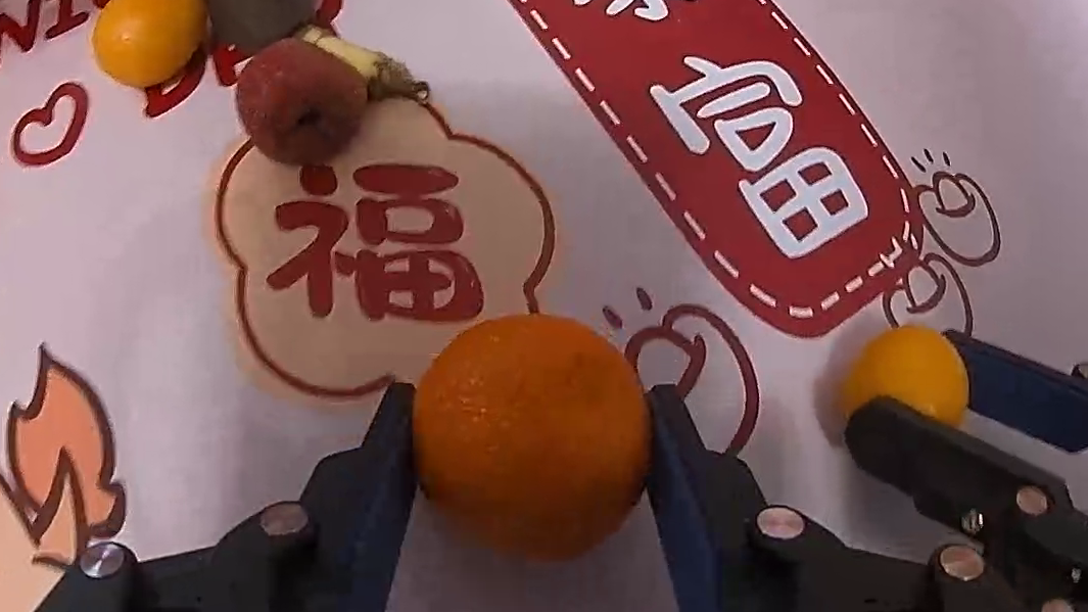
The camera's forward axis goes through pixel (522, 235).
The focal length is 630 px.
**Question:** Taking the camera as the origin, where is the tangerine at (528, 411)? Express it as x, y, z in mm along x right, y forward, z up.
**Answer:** (1, 95, -26)

